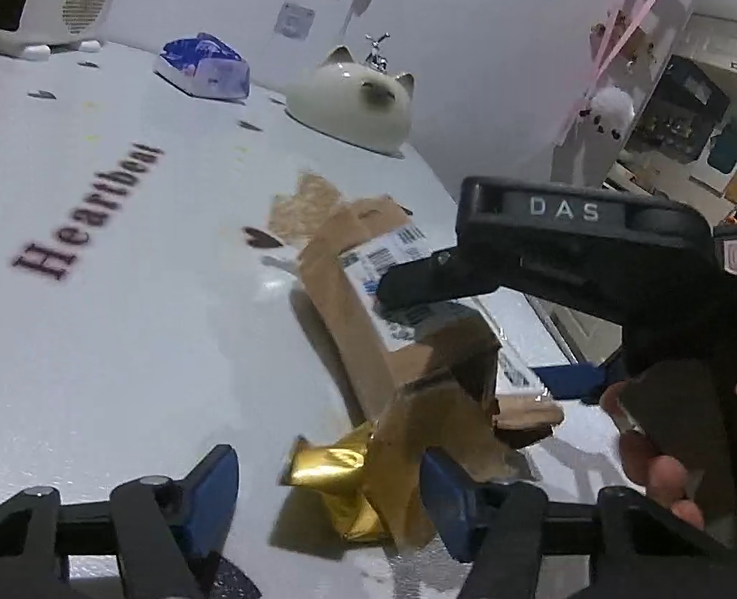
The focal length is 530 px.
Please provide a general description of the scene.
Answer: A torn brown package with white labels and a crumpled piece of shiny gold material lie near the middle of the view, with black gripper parts around them. Farther back are a blue and white soft pack, a rounded cream object with cat ears, and part of a pale device. A hand is visible at the right, and a cluttered area of the room appears behind it.
Tell me which of the point at (261, 64) and the crumpled gold foil wrapper at (343, 480) is more distant from the lens. Use a full sentence.
Answer: Of the point at (261, 64) and the crumpled gold foil wrapper at (343, 480), the one farther from the camera is the point at (261, 64).
please estimate depth for the point at (280, 21)
Report lengths in m. Use a full sentence.
Answer: The point at (280, 21) has a depth from the camera of 0.789 m.
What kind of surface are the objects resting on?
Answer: They are resting on a white tabletop decorated with printed lettering and small dark hearts.
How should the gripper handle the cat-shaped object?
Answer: Gently, keeping it upright.
